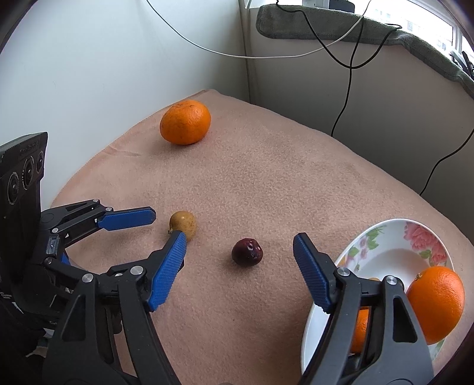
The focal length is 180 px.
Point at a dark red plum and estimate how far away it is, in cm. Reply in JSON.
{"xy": [246, 252], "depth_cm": 13.5}
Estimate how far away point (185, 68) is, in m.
0.302
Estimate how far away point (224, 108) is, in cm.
30.2
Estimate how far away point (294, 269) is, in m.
0.137
